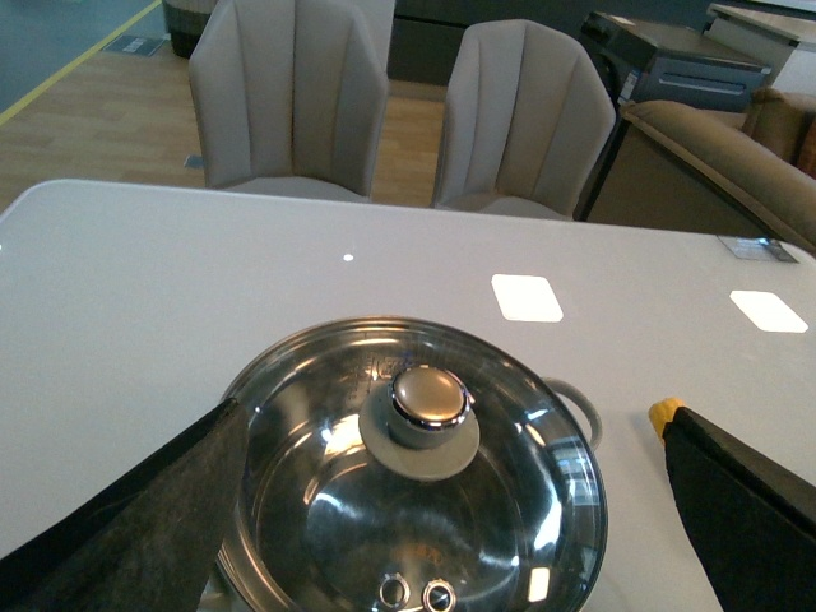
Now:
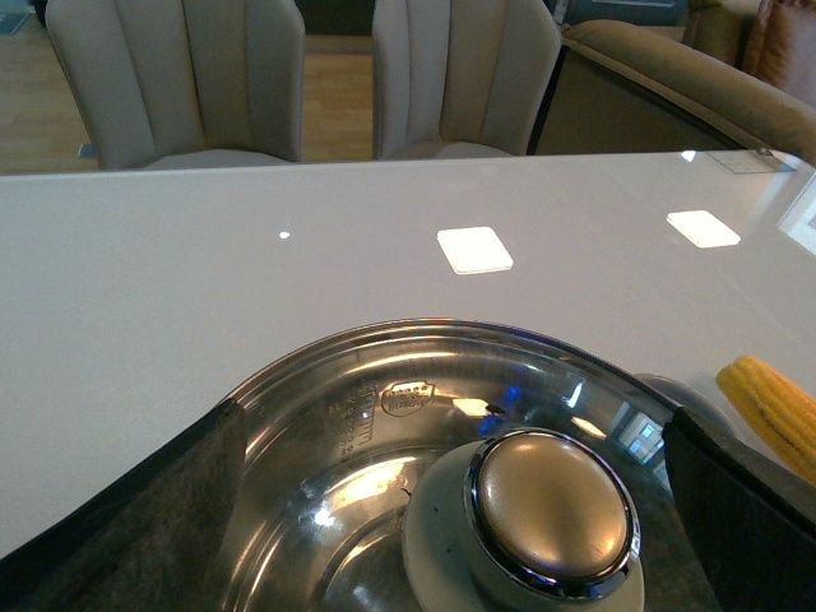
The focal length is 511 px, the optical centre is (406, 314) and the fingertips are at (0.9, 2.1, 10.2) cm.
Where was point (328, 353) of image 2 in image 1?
[347, 328]
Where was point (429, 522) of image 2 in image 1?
[374, 405]
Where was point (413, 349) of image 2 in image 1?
[403, 337]
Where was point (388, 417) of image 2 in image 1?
[381, 377]
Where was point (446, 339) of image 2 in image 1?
[427, 335]
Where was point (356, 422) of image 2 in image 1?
[359, 378]
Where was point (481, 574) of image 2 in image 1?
[392, 424]
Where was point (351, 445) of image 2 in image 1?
[355, 394]
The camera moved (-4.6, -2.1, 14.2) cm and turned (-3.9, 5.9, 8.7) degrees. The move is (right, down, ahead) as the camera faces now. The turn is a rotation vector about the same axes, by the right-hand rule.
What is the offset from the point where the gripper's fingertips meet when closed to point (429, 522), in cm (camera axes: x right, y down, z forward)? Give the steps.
Same point in image 1: (374, 405)
Lens distortion: small
With the camera's turn undone = (374, 405) rotated by (3.9, -5.9, -8.7) degrees = (333, 378)
Disparity in y = 378 − 522 = -144 px
Pixels from centre = 378 − 314 = 64 px
Depth = (focal length × move down − pixels from centre × move ahead) ÷ disparity = (511 × (-2.1) − 64 × 14.2) ÷ (-144) = (-1073.1 − 908.8) ÷ (-144) = -1981.9 ÷ (-144) = 13.8 cm
Right of the camera = (x − centre x) × depth ÷ focal length = (429 − 406) × 13.8 ÷ 511 = 0.6 cm
Down from the camera = (y − centre y) × depth ÷ focal length = (522 − 314) × 13.8 ÷ 511 = 5.6 cm
From the fingertips = (right, down, depth) − fingertips = (0.6, 5.6, 13.8) − (0.9, 2.1, 10.2) = (-0.3, 3.5, 3.6) cm
Between the fingers? no
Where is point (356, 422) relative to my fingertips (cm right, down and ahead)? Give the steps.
Same point in image 1: (359, 378)
Lens distortion: small
With the camera's turn undone = (359, 378) rotated by (3.9, -5.9, -8.7) degrees = (314, 354)
Disparity in y = 354 − 422 = -68 px
Pixels from centre = 354 − 314 = 40 px
Depth = (focal length × move down − pixels from centre × move ahead) ÷ disparity = (511 × (-2.1) − 40 × 14.2) ÷ (-68) = (-1073.1 − 568) ÷ (-68) = -1641.1 ÷ (-68) = 24.1 cm
Right of the camera = (x − centre x) × depth ÷ focal length = (356 − 406) × 24.1 ÷ 511 = -2.4 cm
Down from the camera = (y − centre y) × depth ÷ focal length = (422 − 314) × 24.1 ÷ 511 = 5.1 cm
From the fingertips = (right, down, depth) − fingertips = (-2.4, 5.1, 24.1) − (0.9, 2.1, 10.2) = (-3.3, 3.0, 13.9) cm
Between the fingers? no
